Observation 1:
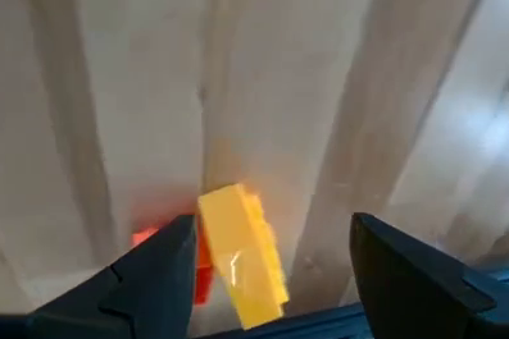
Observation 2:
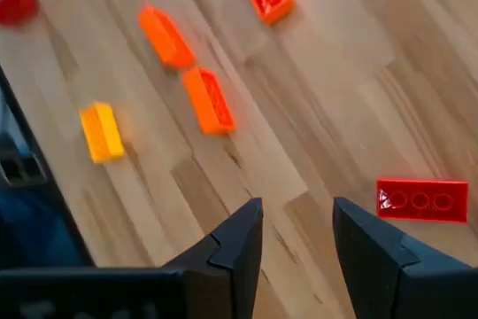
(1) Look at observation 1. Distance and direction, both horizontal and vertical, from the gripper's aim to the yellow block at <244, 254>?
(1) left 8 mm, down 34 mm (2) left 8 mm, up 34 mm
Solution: 1
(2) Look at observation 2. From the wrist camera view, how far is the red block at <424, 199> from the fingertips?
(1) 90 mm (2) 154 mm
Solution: 2
